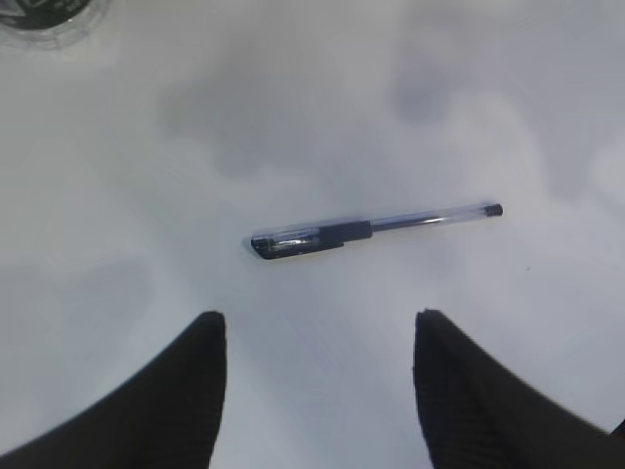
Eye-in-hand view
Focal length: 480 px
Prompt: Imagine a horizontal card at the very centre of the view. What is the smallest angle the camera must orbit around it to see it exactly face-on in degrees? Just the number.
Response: 11

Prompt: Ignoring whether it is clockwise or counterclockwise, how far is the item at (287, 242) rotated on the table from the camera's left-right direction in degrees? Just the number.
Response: 10

